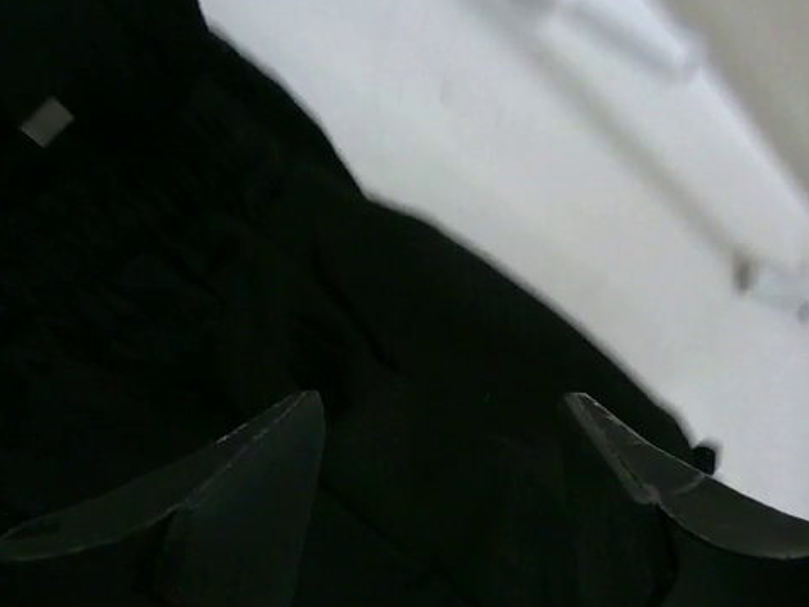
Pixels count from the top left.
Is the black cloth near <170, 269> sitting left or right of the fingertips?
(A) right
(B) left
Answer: (B) left
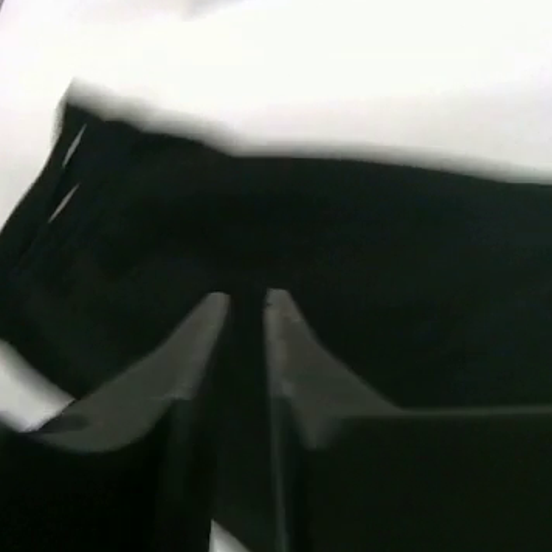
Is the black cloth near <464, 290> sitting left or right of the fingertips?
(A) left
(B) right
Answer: (B) right
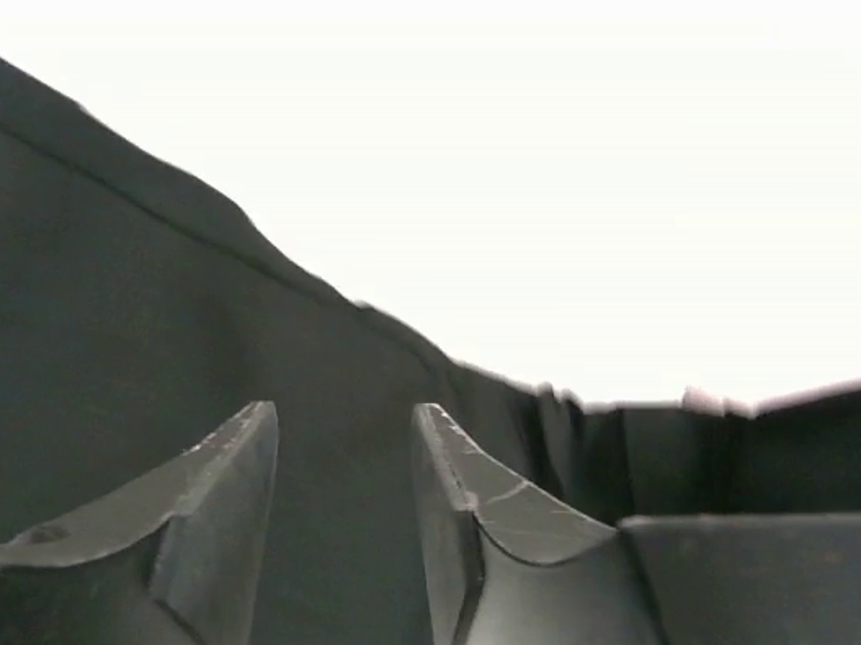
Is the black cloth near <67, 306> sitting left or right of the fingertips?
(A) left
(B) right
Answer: (A) left
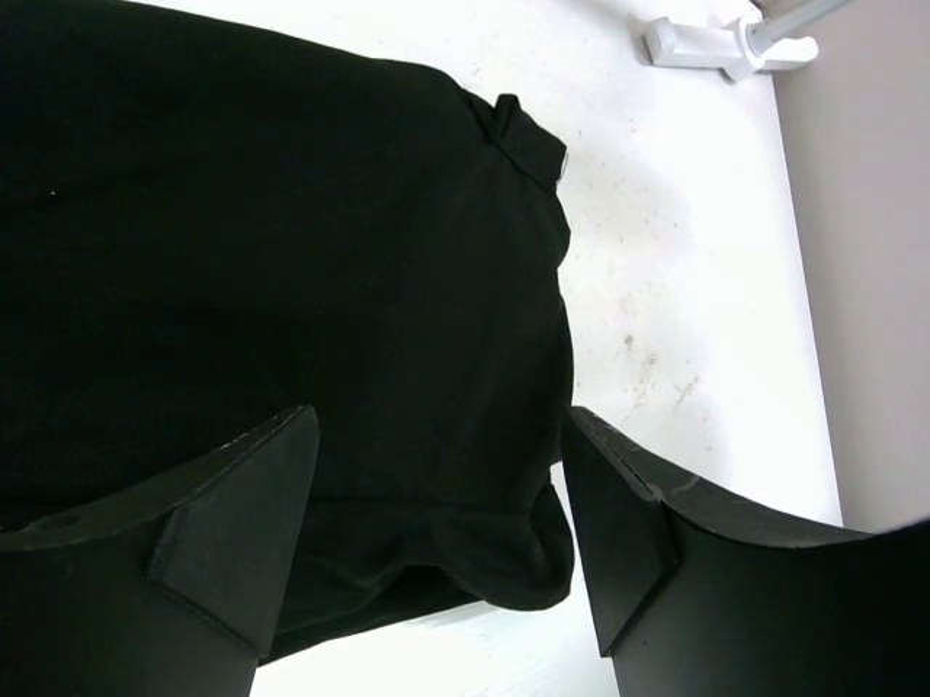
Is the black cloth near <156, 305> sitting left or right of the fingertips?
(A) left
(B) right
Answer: (A) left
